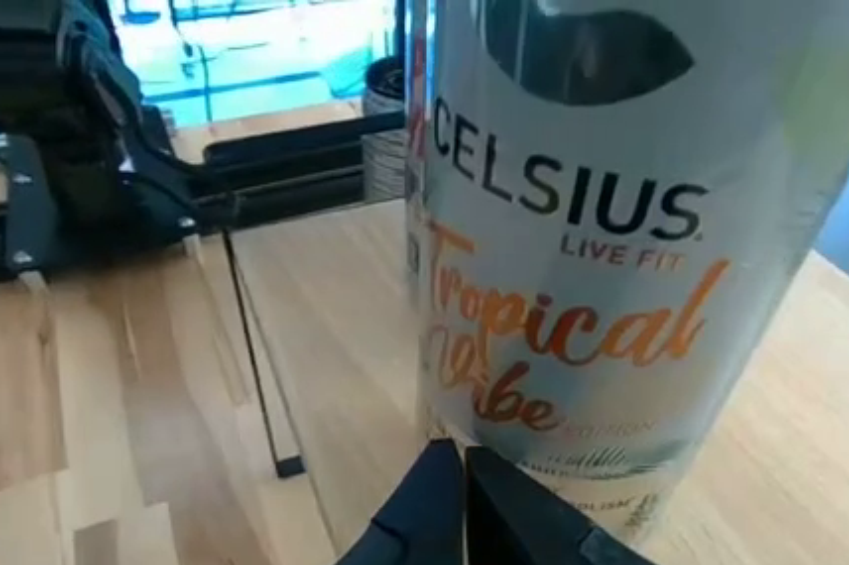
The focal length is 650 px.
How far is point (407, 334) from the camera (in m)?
0.197
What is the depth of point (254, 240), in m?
0.230
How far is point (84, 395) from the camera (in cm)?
37.0
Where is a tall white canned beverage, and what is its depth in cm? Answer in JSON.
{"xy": [651, 125], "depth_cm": 6.6}
